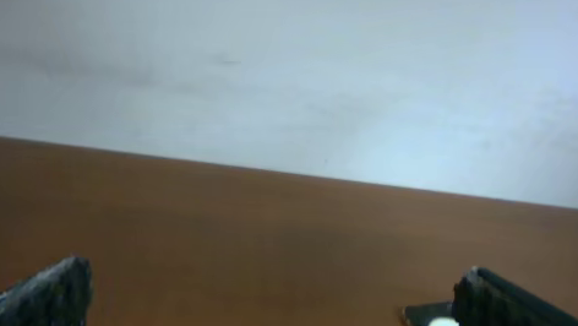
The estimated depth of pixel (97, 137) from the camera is 624 mm.
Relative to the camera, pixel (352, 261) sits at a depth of 494 mm.
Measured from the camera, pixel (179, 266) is 430 mm away.
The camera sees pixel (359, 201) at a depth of 633 mm.
